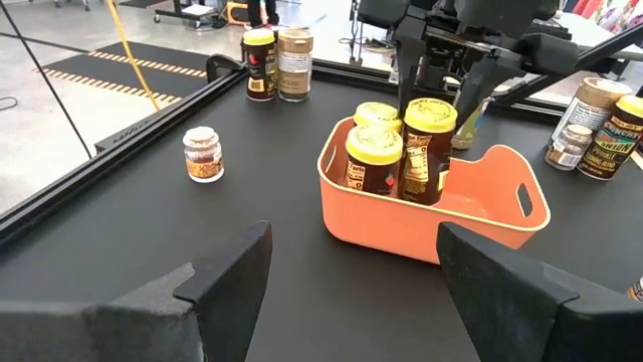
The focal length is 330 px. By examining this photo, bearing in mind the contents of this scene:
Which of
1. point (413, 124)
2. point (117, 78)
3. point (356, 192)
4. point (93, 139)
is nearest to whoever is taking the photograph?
point (356, 192)

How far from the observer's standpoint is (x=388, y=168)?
279mm

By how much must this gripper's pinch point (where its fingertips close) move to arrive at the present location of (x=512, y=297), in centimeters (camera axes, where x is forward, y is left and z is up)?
(-4.0, -3.1, -0.5)

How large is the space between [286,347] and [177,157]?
28.9cm

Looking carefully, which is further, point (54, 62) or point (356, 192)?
point (54, 62)

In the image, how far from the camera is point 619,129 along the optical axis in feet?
1.411

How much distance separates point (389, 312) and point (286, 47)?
0.434m

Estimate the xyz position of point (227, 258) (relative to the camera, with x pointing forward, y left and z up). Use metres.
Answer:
(0.077, 0.023, -0.018)

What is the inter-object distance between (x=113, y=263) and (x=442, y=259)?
0.298 metres

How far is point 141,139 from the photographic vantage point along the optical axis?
0.426m

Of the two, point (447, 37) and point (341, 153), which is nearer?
point (447, 37)

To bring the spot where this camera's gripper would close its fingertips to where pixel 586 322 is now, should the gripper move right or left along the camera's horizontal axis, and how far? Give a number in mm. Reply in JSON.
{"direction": "right", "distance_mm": 32}

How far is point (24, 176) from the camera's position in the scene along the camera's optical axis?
1.640 meters

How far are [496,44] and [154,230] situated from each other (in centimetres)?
36.7

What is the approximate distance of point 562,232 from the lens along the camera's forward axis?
37.4 centimetres

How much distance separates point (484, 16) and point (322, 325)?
259mm

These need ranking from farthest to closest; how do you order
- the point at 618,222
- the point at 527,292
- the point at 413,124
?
1. the point at 618,222
2. the point at 413,124
3. the point at 527,292

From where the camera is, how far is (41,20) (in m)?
3.633

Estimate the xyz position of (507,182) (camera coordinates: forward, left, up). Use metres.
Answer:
(0.349, -0.198, 0.002)

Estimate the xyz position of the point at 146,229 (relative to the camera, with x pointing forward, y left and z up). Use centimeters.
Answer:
(32.5, 17.9, -4.5)

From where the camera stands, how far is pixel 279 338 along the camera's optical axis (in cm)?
25.1

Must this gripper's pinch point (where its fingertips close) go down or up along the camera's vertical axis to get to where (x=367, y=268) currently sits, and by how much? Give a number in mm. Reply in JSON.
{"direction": "down", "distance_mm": 61}

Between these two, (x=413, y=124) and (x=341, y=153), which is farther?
(x=341, y=153)

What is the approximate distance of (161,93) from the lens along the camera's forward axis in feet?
8.116

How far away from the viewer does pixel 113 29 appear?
11.735 ft

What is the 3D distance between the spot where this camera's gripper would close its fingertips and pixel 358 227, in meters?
0.194

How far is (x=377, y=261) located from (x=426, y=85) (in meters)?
0.444
